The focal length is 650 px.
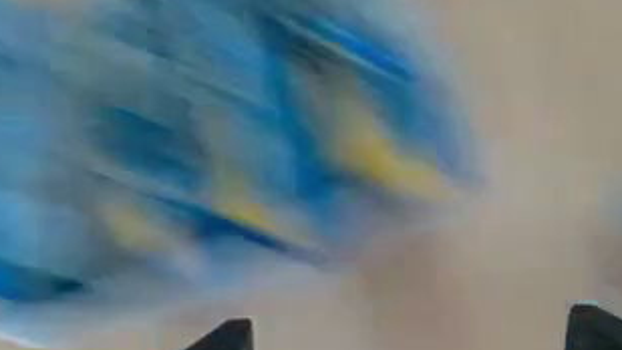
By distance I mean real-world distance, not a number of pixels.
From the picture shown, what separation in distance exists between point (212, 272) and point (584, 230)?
171 millimetres

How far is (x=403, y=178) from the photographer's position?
0.979 feet

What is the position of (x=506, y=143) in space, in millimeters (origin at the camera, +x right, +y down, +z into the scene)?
(88, -14, 292)

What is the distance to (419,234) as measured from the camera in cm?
29.5

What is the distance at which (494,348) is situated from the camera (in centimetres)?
28.0

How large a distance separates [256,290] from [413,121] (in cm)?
10.7

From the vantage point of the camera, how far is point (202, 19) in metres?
0.32

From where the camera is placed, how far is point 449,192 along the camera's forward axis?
11.59 inches

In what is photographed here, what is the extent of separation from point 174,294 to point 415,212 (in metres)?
0.12

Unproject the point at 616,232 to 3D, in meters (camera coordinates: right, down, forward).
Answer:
(0.133, 0.025, 0.276)

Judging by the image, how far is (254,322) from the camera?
0.989 feet

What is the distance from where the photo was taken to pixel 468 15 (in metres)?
0.30

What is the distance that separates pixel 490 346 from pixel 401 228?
0.07 meters

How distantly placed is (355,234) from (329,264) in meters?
0.02

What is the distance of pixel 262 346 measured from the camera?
11.76 inches

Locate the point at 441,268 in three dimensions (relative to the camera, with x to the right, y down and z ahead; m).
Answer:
(0.060, 0.043, 0.291)

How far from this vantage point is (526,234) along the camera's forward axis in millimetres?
285

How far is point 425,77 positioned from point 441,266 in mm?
87
